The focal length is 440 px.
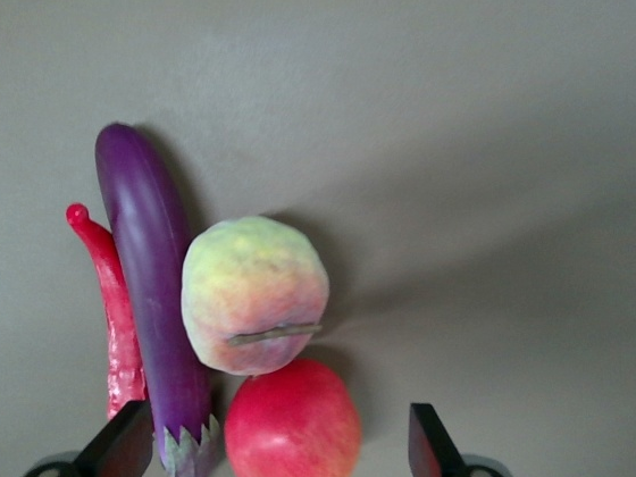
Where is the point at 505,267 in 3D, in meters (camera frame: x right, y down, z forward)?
(0.108, 0.017, 0.254)

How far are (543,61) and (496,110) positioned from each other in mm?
32

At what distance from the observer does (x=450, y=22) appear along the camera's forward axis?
230mm

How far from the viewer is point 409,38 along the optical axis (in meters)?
0.234

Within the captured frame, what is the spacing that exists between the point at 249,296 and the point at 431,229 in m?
0.117

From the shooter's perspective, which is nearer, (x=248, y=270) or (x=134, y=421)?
(x=134, y=421)

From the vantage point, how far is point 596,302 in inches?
9.94

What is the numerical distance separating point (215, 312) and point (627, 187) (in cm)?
22.6

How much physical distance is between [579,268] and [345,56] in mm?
177

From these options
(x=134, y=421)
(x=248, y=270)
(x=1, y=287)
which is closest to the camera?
(x=134, y=421)

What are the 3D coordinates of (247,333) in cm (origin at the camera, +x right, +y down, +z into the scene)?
(-3.3, 4.4, 20.1)

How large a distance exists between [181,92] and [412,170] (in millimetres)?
139

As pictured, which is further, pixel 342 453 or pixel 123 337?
pixel 123 337

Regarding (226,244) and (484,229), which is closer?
(226,244)

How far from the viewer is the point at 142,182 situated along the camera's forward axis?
0.756ft

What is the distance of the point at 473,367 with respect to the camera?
0.882ft

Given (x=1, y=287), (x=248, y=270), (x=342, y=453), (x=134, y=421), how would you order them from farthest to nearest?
1. (x=1, y=287)
2. (x=342, y=453)
3. (x=248, y=270)
4. (x=134, y=421)

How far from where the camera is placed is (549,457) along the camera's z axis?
0.276m

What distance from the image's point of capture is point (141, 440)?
139 millimetres

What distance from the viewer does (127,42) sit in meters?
0.249

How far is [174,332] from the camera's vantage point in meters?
0.240

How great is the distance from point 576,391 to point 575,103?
169 millimetres

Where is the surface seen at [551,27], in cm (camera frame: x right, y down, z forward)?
(11.8, -10.7, 22.6)
